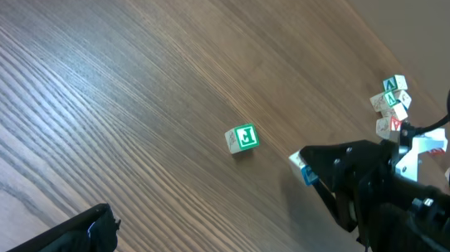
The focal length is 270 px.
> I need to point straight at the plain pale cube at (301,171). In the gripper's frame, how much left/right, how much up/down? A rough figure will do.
68 mm to the right and 125 mm down.
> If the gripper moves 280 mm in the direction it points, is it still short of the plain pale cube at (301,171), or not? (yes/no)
no
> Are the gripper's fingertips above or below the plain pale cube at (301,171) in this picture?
Below.
